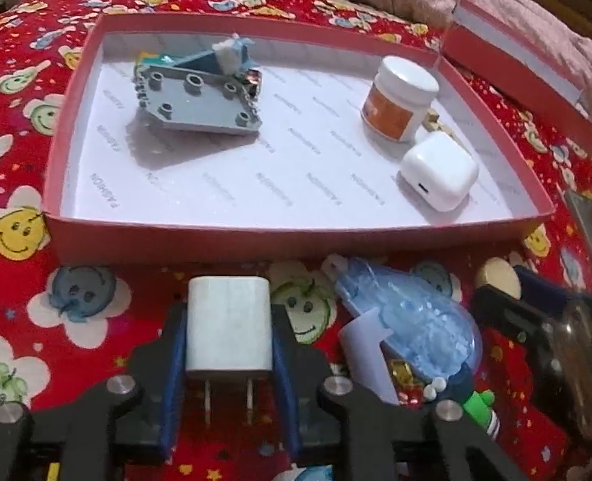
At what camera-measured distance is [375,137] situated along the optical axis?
0.227 metres

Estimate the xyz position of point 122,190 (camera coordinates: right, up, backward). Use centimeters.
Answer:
(-7.7, 2.2, -15.1)

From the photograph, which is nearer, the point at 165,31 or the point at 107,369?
the point at 107,369

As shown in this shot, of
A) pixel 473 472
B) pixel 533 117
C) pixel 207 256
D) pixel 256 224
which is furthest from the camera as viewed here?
pixel 533 117

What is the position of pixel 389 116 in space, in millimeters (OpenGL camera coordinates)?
(61, 75, -216)

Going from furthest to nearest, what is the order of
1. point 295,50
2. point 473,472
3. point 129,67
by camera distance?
point 295,50
point 129,67
point 473,472

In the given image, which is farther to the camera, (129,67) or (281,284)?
(129,67)

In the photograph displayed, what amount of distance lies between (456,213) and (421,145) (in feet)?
0.151

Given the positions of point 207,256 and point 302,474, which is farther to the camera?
point 207,256

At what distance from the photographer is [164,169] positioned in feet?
0.539

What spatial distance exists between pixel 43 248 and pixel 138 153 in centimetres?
6.6

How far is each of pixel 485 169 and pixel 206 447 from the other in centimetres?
25.9

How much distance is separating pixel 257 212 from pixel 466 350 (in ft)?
0.367

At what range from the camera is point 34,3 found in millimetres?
296

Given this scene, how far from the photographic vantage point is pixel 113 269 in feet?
0.433

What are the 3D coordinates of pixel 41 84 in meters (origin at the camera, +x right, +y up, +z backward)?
(-0.150, 0.095, -0.169)

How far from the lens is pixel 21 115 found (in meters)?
0.154

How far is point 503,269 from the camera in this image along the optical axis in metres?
0.182

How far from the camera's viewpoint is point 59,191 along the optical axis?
11.9 centimetres

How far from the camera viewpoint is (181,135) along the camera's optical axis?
0.180 m

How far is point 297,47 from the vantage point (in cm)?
24.7

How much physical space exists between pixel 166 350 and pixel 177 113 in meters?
0.123

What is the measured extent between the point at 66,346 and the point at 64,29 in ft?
0.839
